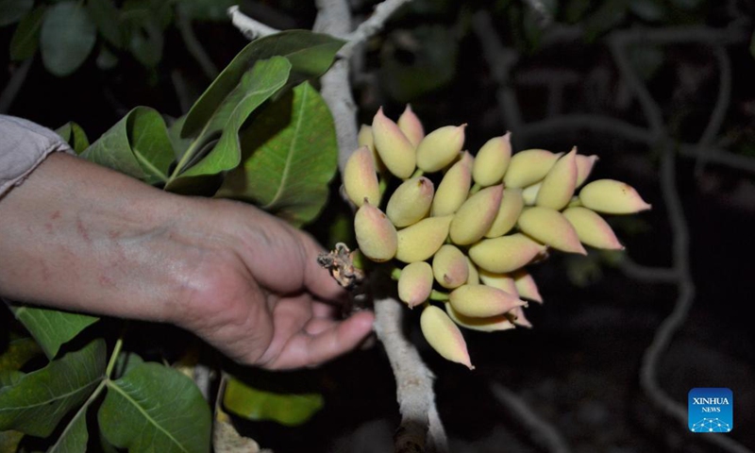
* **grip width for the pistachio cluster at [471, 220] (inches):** 4.2
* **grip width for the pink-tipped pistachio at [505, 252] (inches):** 0.5
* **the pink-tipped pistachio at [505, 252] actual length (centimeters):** 3.0
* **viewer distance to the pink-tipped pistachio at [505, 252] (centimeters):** 41.9
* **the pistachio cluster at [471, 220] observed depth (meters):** 0.407
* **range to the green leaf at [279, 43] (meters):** 0.432
